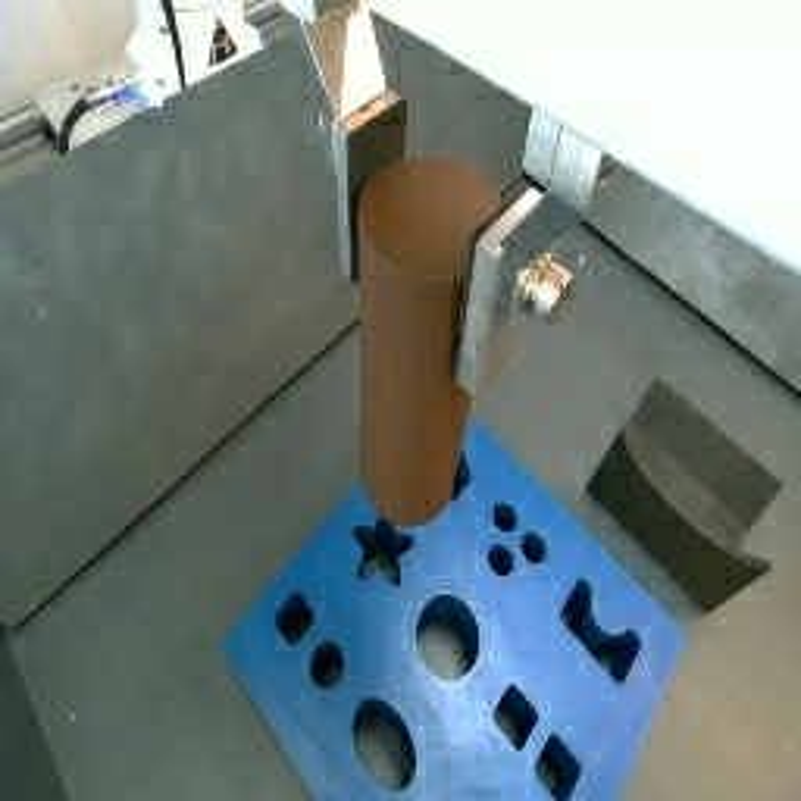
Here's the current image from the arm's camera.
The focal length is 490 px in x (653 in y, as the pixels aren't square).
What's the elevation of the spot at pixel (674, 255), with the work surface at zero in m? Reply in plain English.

It's 0.027 meters up.

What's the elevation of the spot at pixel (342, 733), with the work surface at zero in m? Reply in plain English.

Its height is 0.050 meters.

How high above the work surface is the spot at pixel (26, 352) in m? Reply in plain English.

It's 0.112 meters up.

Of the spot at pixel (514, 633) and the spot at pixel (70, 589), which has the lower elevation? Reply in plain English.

It's the spot at pixel (70, 589).

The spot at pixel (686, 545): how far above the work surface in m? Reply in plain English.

It's 0.039 meters up.

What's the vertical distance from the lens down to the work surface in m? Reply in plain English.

The camera is at 0.386 meters.

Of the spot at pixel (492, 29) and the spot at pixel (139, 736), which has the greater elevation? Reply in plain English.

It's the spot at pixel (492, 29).

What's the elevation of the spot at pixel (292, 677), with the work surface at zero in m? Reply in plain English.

Its height is 0.050 meters.

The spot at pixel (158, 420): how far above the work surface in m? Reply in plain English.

Its height is 0.037 meters.

